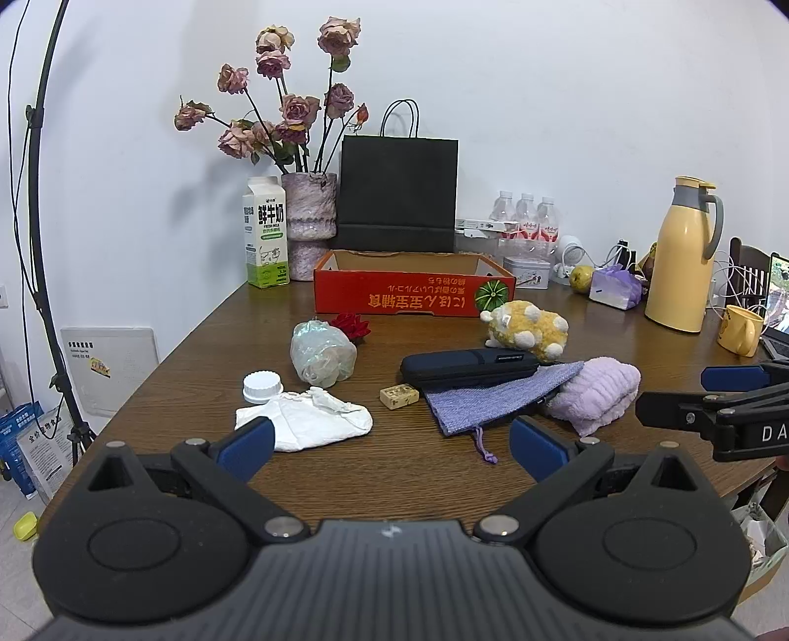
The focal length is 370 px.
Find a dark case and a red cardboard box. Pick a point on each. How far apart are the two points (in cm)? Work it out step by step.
Dark case: pixel (488, 366), depth ≈ 35.2 cm
Red cardboard box: pixel (351, 281), depth ≈ 57.0 cm
Difference across the image ≈ 19.2 cm
Depth difference = 57.0 - 35.2 = 21.8 cm
Straight-line distance = √(difference across the image² + depth difference²) = √(19.2² + 21.8²) = 29.0 cm
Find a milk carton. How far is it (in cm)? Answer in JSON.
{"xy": [264, 198], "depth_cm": 68.5}
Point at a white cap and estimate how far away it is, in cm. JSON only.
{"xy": [261, 386], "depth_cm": 33.6}
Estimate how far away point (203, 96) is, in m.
0.719
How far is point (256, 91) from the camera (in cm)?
73.6
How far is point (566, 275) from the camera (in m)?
0.913
